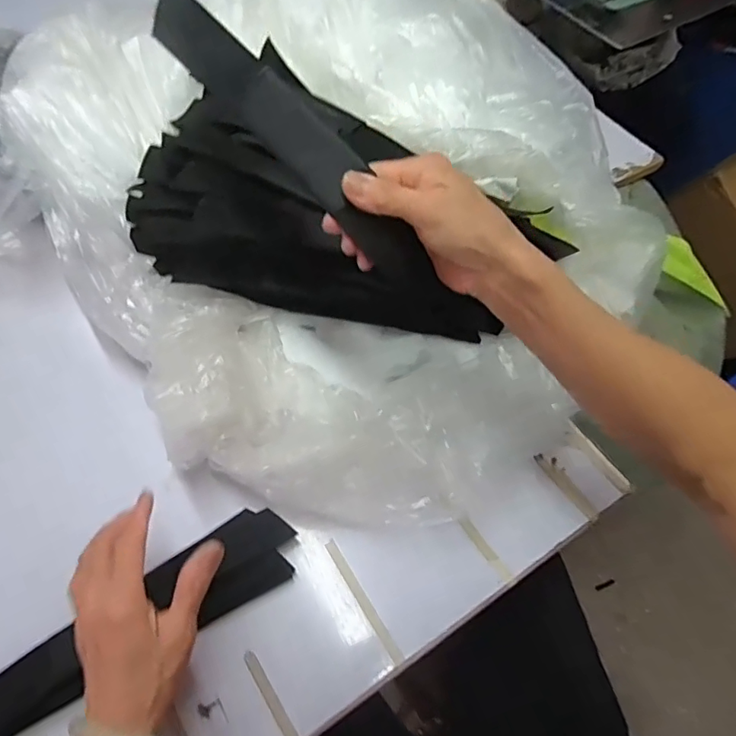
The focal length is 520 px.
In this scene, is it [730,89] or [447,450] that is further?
[730,89]

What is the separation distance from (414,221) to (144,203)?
0.331 meters

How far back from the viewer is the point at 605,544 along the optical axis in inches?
46.24

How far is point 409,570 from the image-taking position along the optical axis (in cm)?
47.4

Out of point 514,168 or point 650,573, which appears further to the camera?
point 650,573

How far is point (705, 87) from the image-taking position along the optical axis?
1.431m

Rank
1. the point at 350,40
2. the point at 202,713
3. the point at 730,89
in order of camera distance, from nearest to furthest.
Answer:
the point at 202,713
the point at 350,40
the point at 730,89

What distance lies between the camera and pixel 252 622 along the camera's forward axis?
1.413ft

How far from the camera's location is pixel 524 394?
489 mm

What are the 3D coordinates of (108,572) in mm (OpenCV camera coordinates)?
(-166, 131, 314)

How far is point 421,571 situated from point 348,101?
51.7 cm

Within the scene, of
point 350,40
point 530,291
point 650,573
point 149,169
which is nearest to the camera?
point 530,291

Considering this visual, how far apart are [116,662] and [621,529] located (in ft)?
3.661

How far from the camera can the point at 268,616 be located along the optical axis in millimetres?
436

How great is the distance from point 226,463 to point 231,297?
172mm

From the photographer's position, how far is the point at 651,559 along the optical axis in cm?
111.9

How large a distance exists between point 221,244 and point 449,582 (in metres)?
0.373

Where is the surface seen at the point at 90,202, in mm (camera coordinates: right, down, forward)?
(-276, -164, 495)

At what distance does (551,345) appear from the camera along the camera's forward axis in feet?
1.156

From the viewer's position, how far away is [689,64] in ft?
4.621

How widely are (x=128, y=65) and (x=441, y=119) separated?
14.15 inches

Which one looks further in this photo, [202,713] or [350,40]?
[350,40]

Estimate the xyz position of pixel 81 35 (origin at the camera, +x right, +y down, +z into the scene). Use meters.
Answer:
(-0.325, -0.375, 0.566)
